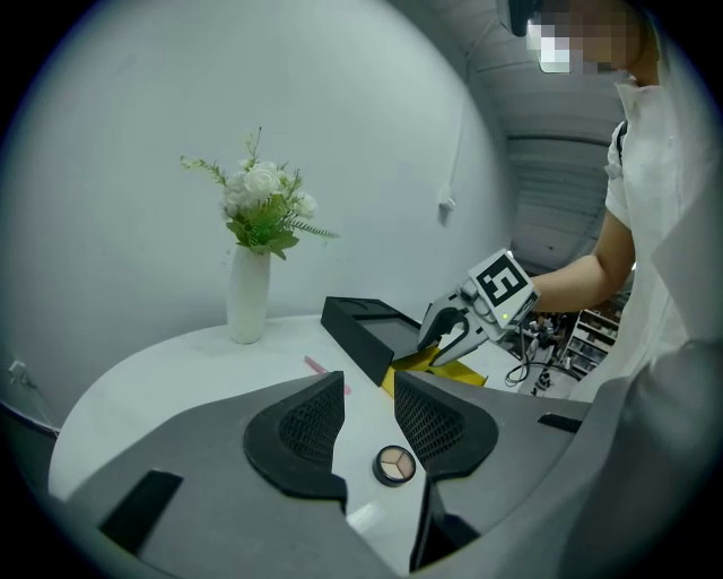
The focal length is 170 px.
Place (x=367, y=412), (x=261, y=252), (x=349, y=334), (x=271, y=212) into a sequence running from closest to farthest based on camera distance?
(x=271, y=212) → (x=367, y=412) → (x=261, y=252) → (x=349, y=334)

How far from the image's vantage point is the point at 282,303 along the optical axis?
1.476 feet

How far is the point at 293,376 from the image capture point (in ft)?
0.83

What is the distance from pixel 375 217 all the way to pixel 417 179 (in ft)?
0.86

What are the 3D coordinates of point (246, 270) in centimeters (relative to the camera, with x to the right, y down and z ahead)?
(-19.4, -2.9, 24.6)

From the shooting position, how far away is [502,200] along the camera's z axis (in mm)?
1299

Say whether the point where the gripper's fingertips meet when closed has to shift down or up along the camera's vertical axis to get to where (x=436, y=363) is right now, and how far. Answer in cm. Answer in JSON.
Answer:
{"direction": "down", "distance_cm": 6.3}

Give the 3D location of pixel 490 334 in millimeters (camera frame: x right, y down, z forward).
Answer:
(172, 63, 203)

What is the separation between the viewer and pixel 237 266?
0.794ft

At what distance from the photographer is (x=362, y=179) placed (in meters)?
0.47

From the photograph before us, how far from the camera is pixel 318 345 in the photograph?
0.36 metres

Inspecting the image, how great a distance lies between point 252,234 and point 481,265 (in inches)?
13.09

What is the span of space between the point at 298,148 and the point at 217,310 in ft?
1.47

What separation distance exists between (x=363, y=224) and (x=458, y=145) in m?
0.74

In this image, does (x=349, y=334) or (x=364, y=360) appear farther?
(x=349, y=334)

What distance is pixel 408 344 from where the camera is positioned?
36.2 centimetres

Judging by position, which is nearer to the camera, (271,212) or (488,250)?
(271,212)

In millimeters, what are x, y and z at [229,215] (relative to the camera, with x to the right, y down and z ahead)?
(-195, -105, 197)

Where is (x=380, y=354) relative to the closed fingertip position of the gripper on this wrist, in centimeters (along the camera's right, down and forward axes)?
(1.7, 6.6, 18.6)

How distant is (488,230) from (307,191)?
1.46m

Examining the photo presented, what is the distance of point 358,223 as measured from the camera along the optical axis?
0.52 m

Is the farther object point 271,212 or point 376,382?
point 376,382

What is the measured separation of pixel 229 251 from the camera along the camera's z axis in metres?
0.33

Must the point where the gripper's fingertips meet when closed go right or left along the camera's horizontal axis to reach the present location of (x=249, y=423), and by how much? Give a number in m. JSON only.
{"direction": "left", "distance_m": 0.049}

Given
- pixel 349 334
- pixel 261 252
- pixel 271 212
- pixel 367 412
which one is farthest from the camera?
pixel 349 334

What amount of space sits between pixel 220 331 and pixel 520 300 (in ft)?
1.62

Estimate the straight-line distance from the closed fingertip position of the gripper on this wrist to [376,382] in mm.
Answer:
220
